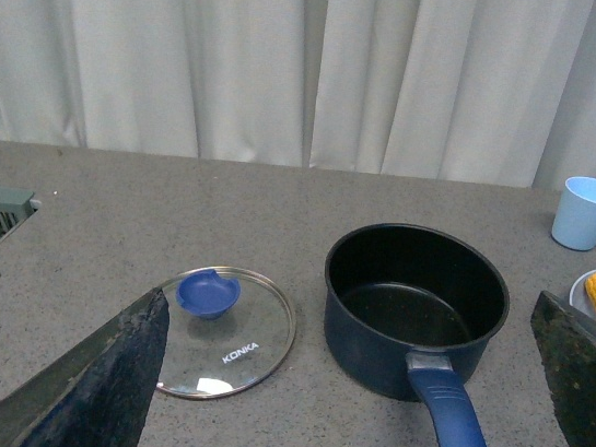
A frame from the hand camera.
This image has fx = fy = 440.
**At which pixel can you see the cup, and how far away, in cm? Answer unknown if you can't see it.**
(588, 212), 55.7 centimeters

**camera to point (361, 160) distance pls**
74.9 centimeters

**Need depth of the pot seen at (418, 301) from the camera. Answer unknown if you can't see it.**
48.3 centimeters

